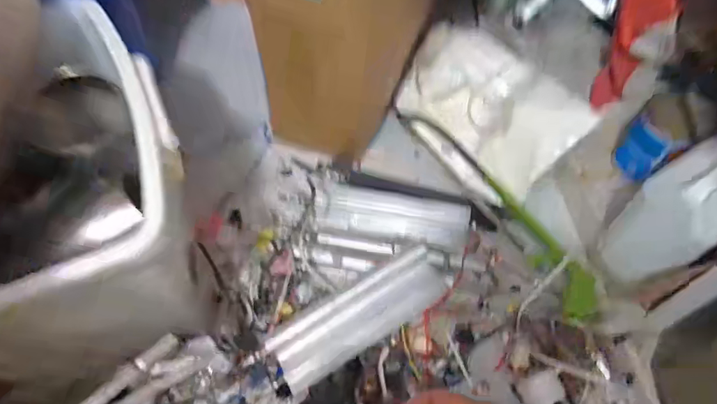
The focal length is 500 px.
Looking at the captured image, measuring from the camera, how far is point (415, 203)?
0.854 metres

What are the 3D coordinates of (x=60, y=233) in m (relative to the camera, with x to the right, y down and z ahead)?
(-0.346, 0.037, 0.613)

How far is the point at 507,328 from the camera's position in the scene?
0.726m

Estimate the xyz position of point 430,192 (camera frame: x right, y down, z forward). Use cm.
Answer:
(12.6, -1.6, 85.9)

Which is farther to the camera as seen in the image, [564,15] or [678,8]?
[564,15]

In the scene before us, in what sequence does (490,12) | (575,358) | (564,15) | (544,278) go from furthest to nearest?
(490,12), (564,15), (544,278), (575,358)

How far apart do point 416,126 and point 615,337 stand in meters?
0.473

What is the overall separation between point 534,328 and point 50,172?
0.654 m

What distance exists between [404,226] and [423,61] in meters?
0.338

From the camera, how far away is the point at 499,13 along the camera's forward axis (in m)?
1.085

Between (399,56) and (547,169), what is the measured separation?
351 millimetres

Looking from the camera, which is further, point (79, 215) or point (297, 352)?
point (297, 352)

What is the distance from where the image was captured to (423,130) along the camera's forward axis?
2.915ft

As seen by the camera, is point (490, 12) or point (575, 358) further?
point (490, 12)

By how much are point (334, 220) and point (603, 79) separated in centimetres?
53.0

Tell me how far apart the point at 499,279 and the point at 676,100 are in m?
0.388

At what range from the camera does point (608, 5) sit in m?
0.906

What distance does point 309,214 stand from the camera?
2.554 feet

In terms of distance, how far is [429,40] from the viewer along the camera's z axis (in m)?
0.967

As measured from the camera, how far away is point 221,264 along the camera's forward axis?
2.638ft

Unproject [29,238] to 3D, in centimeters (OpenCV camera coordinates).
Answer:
(-36.5, 4.2, 58.6)

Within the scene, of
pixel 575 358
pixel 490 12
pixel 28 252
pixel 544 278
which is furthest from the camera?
pixel 490 12

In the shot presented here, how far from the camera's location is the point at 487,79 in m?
0.926
